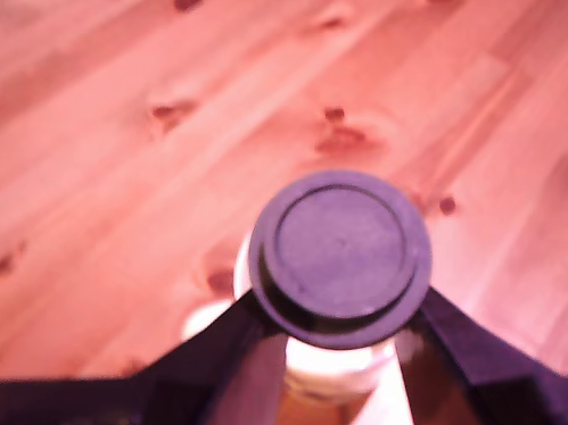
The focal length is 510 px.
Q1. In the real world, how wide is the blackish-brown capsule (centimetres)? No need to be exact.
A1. Approximately 4 cm

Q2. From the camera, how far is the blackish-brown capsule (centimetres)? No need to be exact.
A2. Approximately 10 cm

